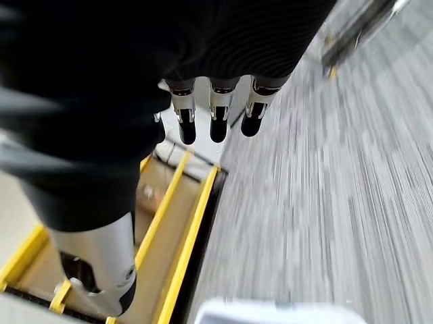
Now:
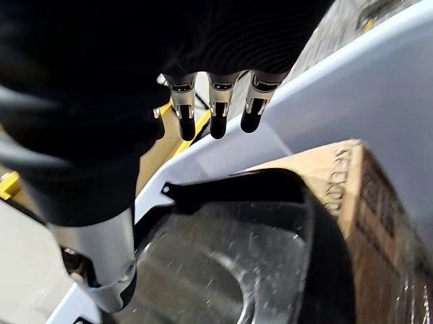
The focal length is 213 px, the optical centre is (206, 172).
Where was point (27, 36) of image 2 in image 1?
on the gripper
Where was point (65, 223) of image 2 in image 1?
on the gripper
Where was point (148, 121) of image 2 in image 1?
on the gripper
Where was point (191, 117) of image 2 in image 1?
on the gripper
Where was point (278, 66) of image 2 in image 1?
on the gripper
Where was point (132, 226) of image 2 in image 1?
on the gripper
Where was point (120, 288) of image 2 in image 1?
on the gripper
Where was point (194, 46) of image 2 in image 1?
on the gripper
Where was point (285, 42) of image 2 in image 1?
on the gripper
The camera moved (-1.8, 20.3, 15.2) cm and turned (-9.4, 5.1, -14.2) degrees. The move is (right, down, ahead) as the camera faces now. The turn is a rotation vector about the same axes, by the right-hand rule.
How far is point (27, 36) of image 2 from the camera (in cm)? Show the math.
Same point in image 1: it moves with the camera, so can't triangulate
Estimated depth ≈ 3.9 cm
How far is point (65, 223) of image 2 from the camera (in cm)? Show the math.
Same point in image 1: it moves with the camera, so can't triangulate
Estimated depth ≈ 6.7 cm
